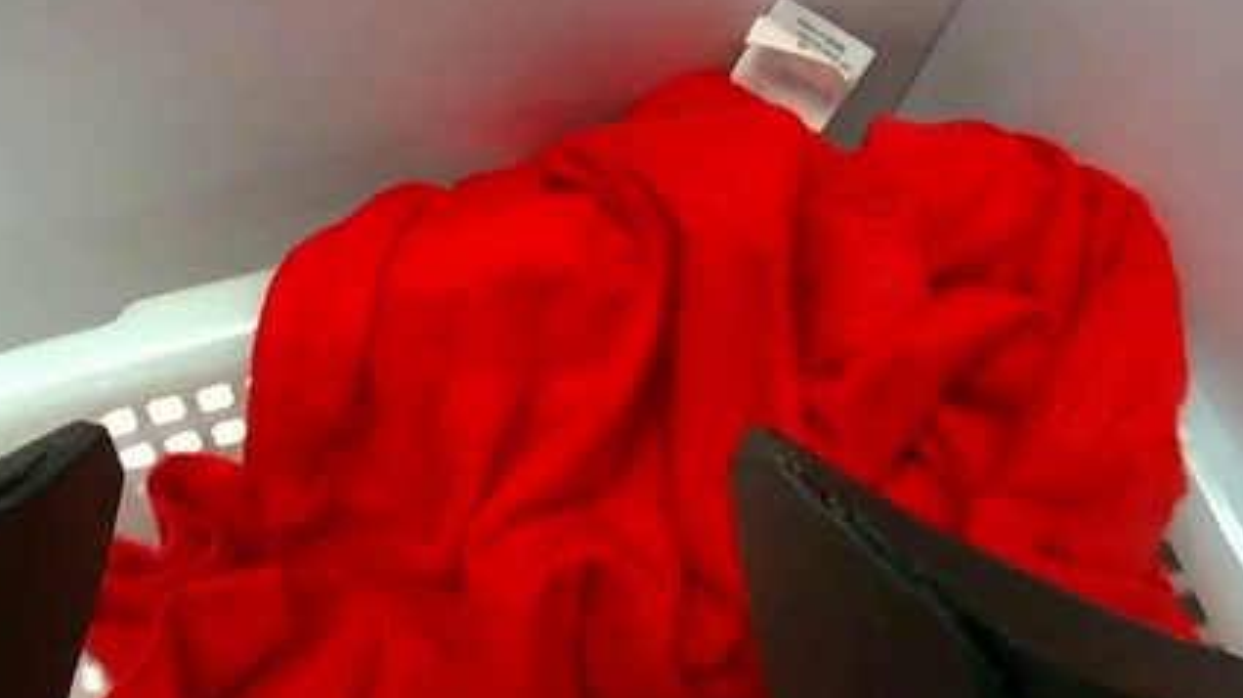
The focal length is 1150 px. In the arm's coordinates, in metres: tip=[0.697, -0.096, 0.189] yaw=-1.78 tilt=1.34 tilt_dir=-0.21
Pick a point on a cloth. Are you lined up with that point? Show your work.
Cloth: at (458, 573)
Going straight down, the gripper lands at: (453, 648)
Offset right in the picture ≈ 0.002 m
Offset up in the picture ≈ 0.015 m
Picture right, in the arm's axes = (cos(yaw), sin(yaw)) = (cos(-1.78), sin(-1.78)) = (-0.208, -0.978)
Picture up, in the arm's axes = (-sin(yaw), cos(yaw)) = (0.978, -0.208)
Move = offset right · picture right + offset up · picture up = 0.002 · (-0.208, -0.978) + 0.015 · (0.978, -0.208) = (0.014, -0.005) m
Target = tip + move = (0.697, -0.096) + (0.014, -0.005) = (0.711, -0.101) m
Length of the move = √(0.014² + (-0.005)²) = 0.015 m
Lined up (within 0.02 m)? 0.015 < 0.02, so yes
